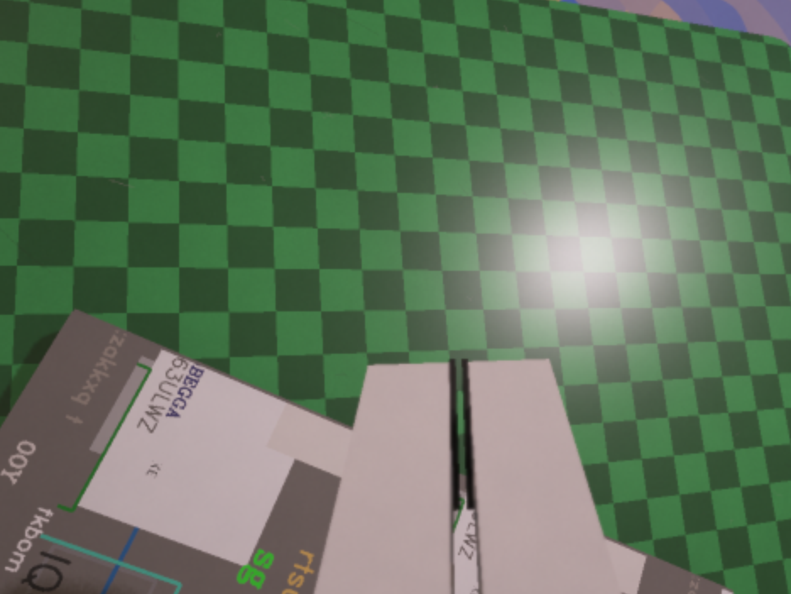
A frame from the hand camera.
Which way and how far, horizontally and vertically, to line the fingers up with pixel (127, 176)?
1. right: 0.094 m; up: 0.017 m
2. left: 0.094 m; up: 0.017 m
2.
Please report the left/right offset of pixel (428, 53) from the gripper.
left: 0.008 m
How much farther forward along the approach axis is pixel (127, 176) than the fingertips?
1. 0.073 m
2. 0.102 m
2.
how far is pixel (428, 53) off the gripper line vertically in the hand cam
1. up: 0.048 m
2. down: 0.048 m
1.
